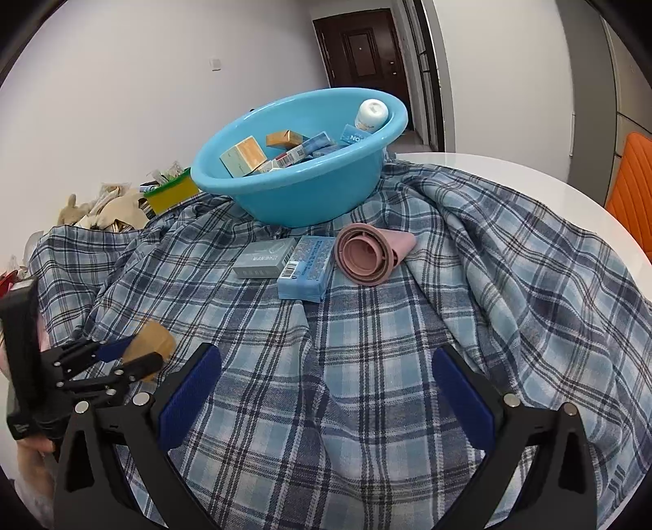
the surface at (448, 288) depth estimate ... 19.5cm.
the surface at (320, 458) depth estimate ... 12.4cm.
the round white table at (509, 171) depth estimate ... 35.8cm.
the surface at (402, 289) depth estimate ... 21.3cm.
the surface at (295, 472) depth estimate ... 12.0cm.
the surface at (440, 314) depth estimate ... 18.0cm.
